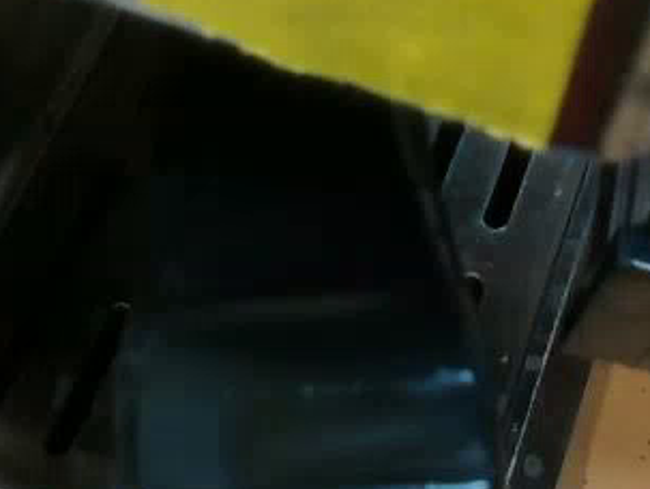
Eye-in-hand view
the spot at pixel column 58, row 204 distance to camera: 266 millimeters.
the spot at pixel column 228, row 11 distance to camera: 72 millimeters.
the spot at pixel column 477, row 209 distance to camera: 274 millimeters.
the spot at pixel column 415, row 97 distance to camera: 72 millimeters.
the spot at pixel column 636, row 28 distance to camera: 64 millimeters.
